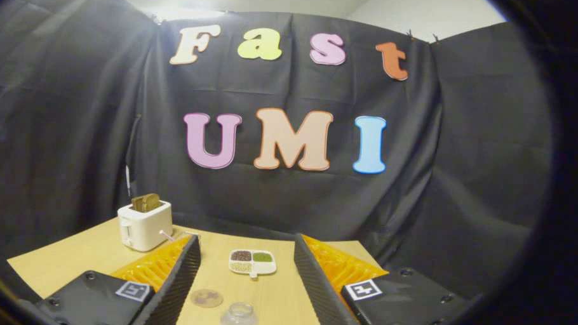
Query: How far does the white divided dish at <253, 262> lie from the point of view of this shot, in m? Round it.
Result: ~0.59 metres
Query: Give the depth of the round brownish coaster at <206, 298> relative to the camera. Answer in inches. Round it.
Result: ~15 inches
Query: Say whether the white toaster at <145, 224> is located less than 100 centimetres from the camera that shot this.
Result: yes
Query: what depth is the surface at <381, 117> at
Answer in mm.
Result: ~910 millimetres
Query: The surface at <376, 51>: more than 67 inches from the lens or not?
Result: no
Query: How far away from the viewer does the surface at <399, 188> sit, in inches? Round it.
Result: ~34 inches
